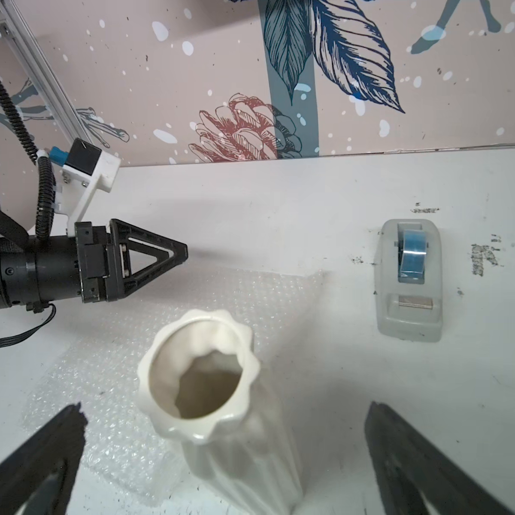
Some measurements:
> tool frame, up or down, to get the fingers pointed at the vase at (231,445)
Down.
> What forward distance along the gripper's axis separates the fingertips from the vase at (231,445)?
0.8 cm.
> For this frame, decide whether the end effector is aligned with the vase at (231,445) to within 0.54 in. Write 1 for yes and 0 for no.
0
